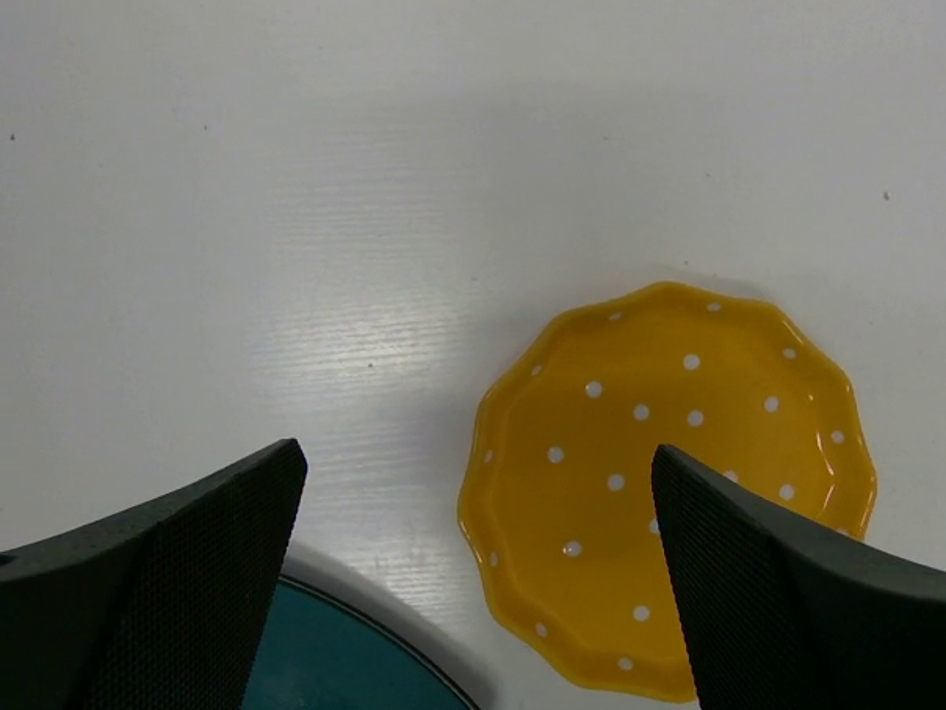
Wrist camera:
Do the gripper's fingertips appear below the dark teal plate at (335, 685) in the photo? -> No.
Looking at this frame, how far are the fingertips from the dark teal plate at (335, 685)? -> 20.0 centimeters.
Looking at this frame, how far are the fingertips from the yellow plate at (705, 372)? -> 17.7 centimeters.
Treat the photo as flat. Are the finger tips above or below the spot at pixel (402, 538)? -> Above.
